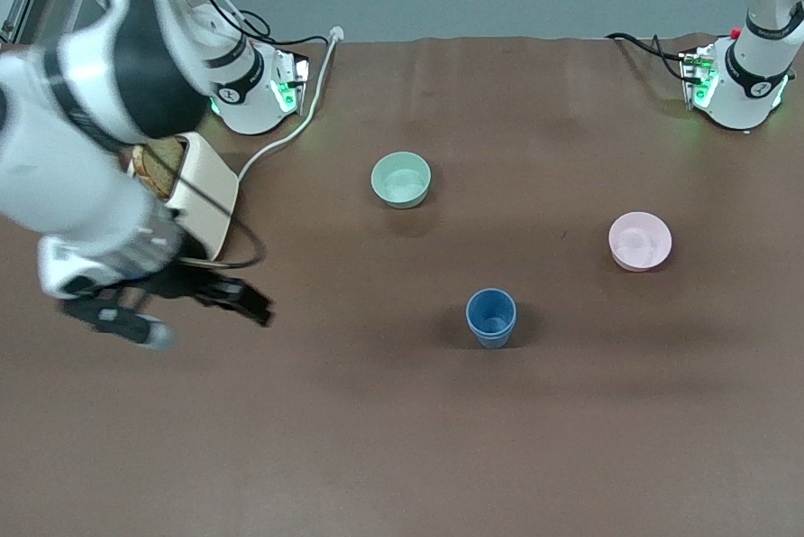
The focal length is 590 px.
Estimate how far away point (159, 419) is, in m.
1.09
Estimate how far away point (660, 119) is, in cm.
129.5
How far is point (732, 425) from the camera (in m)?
1.06
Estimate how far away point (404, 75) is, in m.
1.35
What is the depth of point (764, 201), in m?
1.22
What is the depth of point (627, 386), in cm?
108.7
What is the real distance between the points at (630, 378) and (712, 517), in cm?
26.8
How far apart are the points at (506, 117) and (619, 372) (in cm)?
60.5
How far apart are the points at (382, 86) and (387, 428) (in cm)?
76.7
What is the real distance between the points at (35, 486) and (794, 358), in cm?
138.0
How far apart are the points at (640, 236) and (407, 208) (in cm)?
47.5
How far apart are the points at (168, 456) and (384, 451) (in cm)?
38.7
